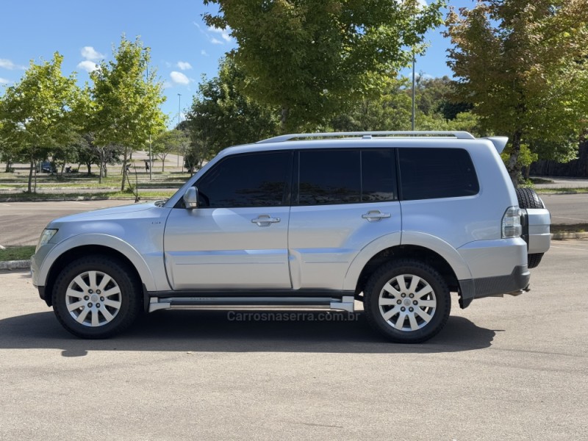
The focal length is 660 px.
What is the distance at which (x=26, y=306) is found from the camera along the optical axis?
8.24 metres

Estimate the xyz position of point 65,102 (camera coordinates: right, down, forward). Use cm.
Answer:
(-1150, -594, 3322)

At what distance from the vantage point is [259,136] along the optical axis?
40625mm

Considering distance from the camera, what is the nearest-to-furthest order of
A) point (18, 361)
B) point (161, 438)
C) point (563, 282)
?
point (161, 438), point (18, 361), point (563, 282)

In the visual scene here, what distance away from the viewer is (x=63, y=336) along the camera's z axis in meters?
6.73

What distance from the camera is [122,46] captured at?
34094 millimetres

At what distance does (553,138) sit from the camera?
53.3ft

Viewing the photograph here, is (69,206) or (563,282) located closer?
(563,282)

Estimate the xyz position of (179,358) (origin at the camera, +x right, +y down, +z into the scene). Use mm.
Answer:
(-1023, 1233, 5898)

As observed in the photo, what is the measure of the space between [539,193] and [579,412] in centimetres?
3202

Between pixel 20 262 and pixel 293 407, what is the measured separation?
824 centimetres

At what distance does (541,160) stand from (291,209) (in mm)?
60816

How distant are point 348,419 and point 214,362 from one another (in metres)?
1.76

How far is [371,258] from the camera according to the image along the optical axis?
6.39m

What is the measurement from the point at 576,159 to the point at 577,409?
62046 mm

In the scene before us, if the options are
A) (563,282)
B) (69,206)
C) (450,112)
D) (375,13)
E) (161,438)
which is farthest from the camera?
(450,112)

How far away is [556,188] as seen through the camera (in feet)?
128

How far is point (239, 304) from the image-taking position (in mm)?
6336

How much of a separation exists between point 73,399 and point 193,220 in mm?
2222

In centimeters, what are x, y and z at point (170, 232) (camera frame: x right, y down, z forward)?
(-120, 12, 644)

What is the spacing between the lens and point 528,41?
48.0 feet

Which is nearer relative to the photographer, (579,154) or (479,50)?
(479,50)

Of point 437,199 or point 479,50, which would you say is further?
point 479,50
